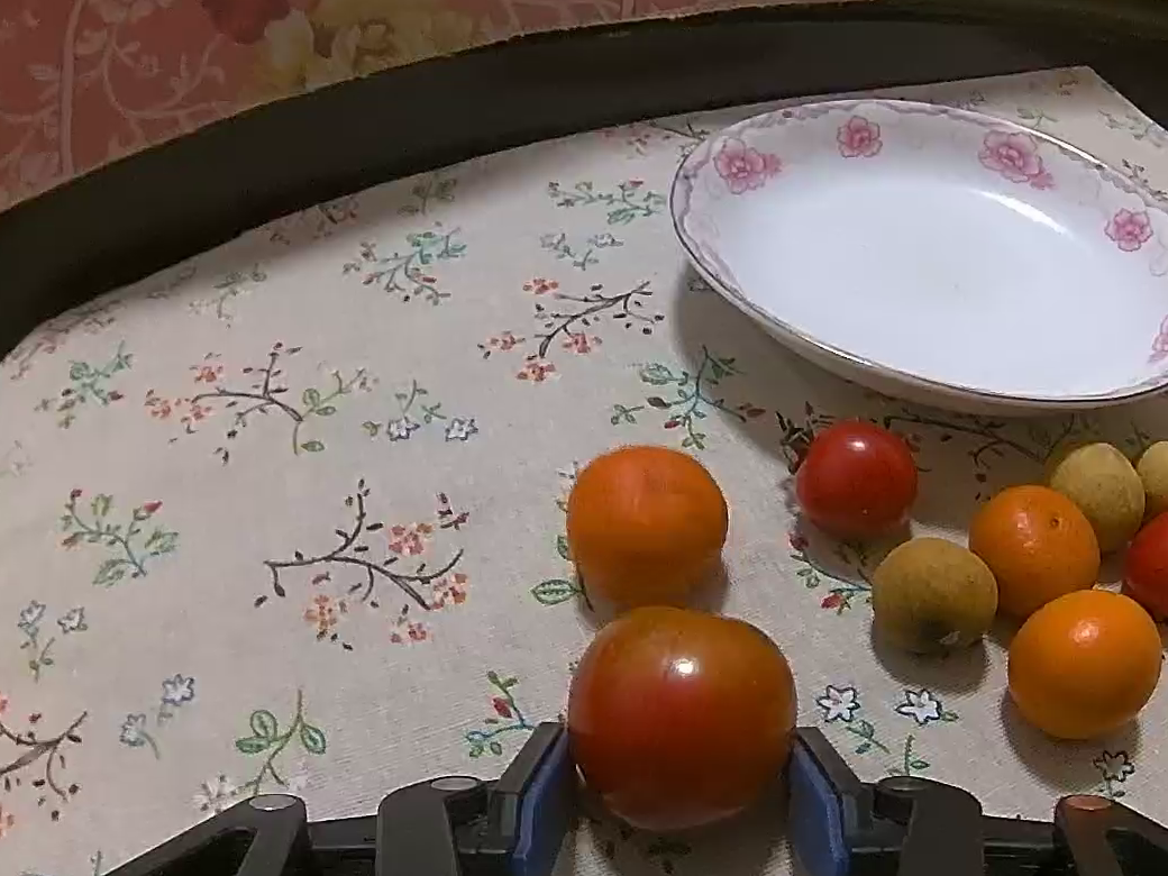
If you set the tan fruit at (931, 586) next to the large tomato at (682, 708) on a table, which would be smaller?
The tan fruit.
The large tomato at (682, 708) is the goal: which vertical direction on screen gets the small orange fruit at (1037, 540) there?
Down.
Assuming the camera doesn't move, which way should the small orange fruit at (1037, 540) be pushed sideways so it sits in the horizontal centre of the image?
Left.
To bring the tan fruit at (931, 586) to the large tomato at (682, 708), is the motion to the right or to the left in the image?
Left.
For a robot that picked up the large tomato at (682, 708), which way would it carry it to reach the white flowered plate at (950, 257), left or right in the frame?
Right.
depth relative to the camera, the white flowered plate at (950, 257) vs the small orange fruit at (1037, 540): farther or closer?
Farther.
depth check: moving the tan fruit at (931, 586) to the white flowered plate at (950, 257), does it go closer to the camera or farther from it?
Farther.
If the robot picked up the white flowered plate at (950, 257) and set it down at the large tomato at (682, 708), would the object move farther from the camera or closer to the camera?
Closer.
